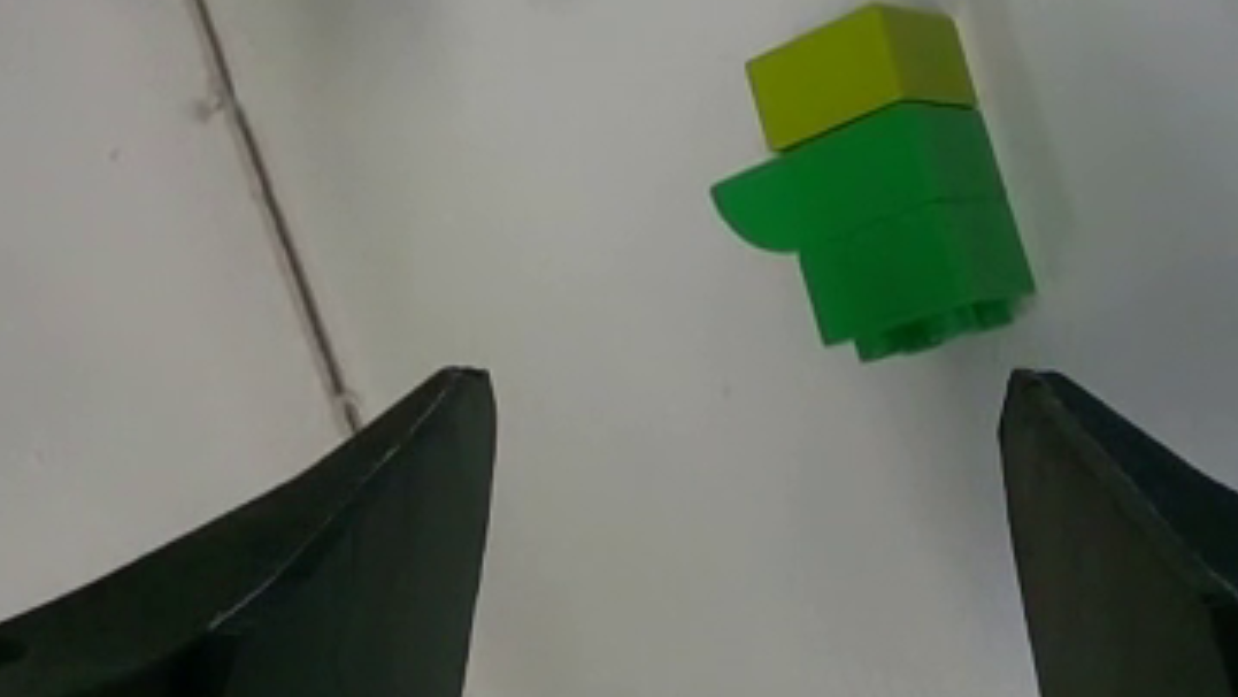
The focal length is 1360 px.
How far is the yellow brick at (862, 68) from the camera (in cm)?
27.1
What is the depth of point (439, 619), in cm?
12.3
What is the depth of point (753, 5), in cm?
30.2
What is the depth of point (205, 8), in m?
0.420
